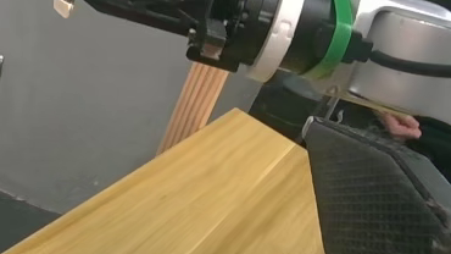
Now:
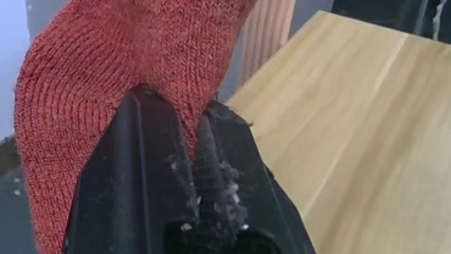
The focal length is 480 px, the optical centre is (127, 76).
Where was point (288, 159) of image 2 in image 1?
[181, 218]
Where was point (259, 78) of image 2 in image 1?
[176, 150]
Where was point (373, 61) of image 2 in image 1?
[263, 159]
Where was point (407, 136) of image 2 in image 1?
[270, 220]
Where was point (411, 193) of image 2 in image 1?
out of view
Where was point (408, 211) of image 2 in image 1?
out of view
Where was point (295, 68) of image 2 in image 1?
[205, 150]
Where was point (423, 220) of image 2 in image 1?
out of view
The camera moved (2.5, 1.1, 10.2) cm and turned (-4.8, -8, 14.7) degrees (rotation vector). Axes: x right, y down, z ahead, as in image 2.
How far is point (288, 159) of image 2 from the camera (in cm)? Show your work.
In image 1: (181, 218)
Lens distortion: small
With the camera's turn undone = (181, 218) rotated by (4.8, 8, -14.7) degrees = (278, 152)
Shift in x = 278 - 288 = -10 px
Pixels from centre = 278 - 127 = 151 px
Depth = (focal length * move right - pixels from centre * move ahead) / shift = (480 * 2.5 - 151 * 10.2) / (-10) = (1200 - 1540.2) / (-10) = -340.2 / (-10) = 34.0 cm
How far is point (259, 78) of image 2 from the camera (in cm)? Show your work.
In image 1: (176, 150)
Lens distortion: small
With the camera's turn undone = (176, 150) rotated by (4.8, 8, -14.7) degrees = (256, 87)
Shift in y = 87 - 78 = 9 px, too small to triangulate
Estimated depth ≈ 43.5 cm
